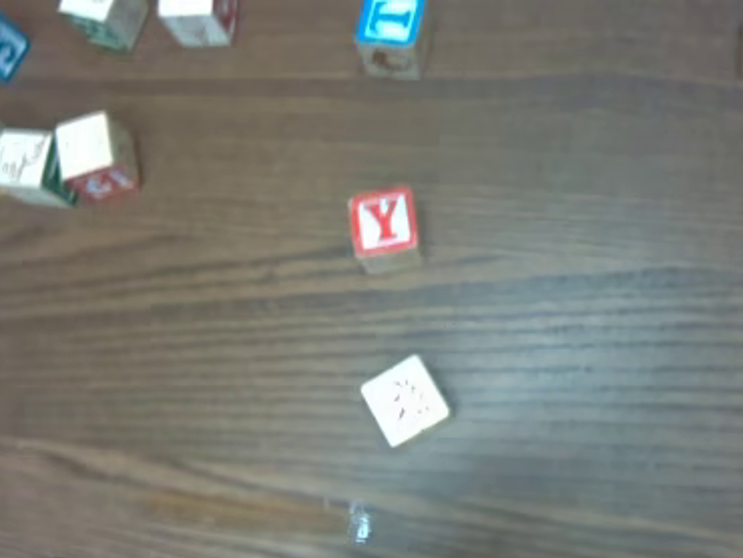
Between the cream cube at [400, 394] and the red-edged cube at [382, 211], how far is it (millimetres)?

86 mm.

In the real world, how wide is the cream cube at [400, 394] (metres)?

0.03 m.

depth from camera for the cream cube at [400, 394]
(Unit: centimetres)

29 cm.

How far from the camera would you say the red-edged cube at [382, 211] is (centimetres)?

30 cm.

